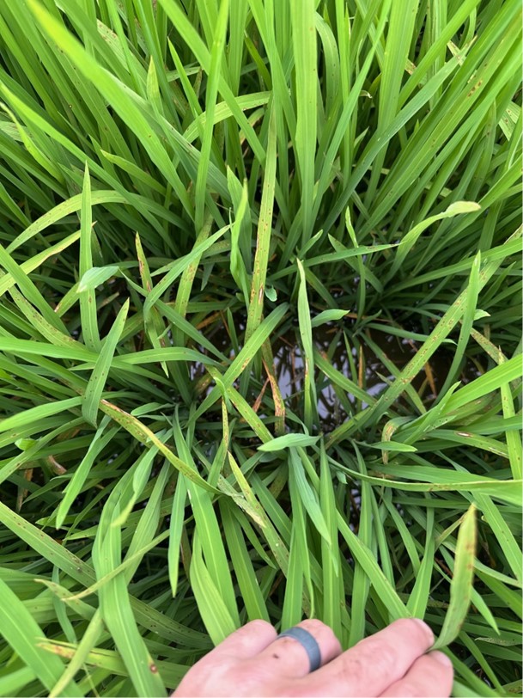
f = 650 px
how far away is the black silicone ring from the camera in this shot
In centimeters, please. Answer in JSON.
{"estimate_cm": 28.3}
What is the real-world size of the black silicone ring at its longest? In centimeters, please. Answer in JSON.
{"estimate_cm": 2.1}
